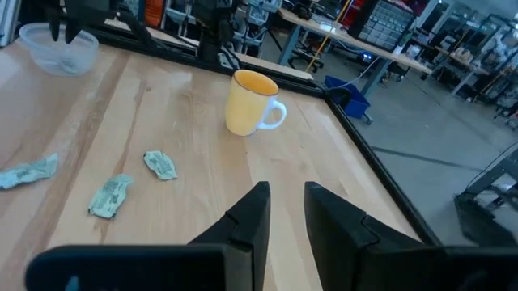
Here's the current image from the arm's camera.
How far should I advance the hand so its fingertips are level with the orange-yellow cup at column 252, row 101? A rough figure will do. Write numbers in words. -> Thirty-five centimetres
Along the gripper's forward direction, how far do the fingertips have left to the green-and-white packet at column 26, row 173? A rough figure will do. Write numbers in words. -> Sixteen centimetres
Is the green-and-white packet at column 26, row 173 sitting left or right of the fingertips? -> Left
The orange-yellow cup at column 252, row 101: left or right of the hand? -> Left
